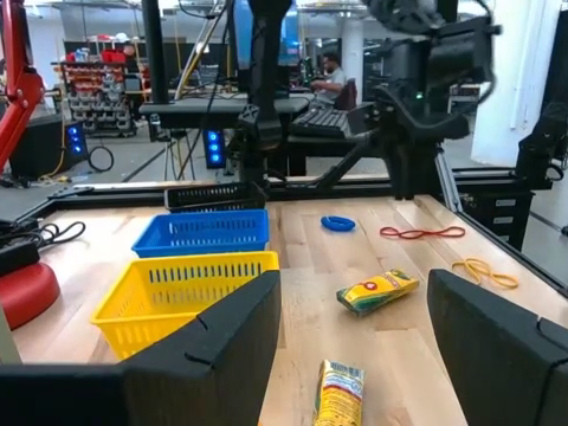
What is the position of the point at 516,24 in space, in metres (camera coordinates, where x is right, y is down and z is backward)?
(1.938, -1.577, -3.004)

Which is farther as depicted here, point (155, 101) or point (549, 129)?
point (155, 101)

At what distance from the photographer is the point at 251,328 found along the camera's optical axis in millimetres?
76

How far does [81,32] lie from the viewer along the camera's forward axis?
4654mm

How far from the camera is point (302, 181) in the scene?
80.7 cm

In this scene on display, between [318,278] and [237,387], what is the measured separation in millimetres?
411

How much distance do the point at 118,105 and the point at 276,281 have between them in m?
5.459

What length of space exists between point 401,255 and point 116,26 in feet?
16.776

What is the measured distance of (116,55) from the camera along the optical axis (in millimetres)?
4769

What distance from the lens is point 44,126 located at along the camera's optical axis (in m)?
4.716

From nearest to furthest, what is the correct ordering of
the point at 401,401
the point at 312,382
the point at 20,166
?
the point at 401,401, the point at 312,382, the point at 20,166

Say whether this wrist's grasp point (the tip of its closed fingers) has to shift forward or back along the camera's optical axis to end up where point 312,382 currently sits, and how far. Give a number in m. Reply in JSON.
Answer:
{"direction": "forward", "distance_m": 0.204}

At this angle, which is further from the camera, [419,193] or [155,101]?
[155,101]

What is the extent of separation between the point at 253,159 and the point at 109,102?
4.870 metres

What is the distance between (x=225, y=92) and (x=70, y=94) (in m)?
4.373

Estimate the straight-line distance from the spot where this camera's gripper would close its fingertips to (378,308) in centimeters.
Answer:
31.7

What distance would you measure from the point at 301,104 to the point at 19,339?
91.8 cm

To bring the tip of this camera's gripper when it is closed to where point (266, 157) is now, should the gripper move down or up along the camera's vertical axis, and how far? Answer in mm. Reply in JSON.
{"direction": "up", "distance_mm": 131}

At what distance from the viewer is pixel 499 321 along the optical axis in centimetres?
7.0

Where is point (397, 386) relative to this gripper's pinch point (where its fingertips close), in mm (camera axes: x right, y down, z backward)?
(70, 120, -192)

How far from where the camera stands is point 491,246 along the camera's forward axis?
530 millimetres

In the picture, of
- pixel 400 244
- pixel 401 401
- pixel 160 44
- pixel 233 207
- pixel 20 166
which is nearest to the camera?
pixel 401 401

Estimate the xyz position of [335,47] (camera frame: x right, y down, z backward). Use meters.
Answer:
(0.493, -1.558, -3.594)

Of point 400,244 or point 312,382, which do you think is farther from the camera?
point 400,244

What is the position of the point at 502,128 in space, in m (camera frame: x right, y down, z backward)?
(2.011, -0.781, -3.337)

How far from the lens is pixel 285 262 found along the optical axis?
0.519 meters

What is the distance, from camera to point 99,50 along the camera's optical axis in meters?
4.758
